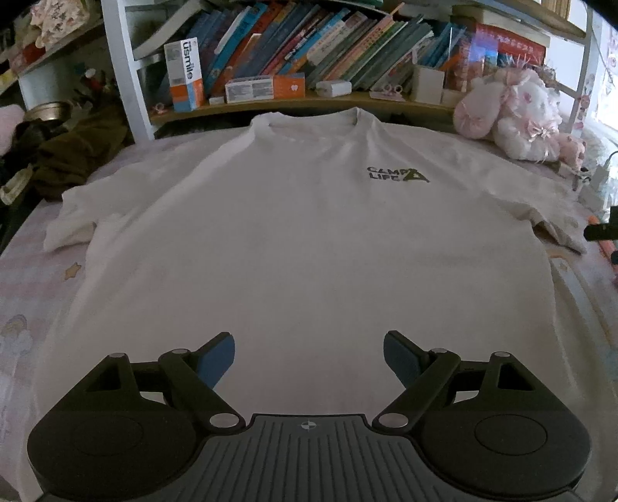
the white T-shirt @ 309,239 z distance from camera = 10.2 inches
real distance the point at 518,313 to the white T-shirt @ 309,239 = 7.7 inches
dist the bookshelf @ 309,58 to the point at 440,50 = 10.2 inches
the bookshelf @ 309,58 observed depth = 17.6 inches
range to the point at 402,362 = 4.3 inches
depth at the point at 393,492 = 1.5 inches
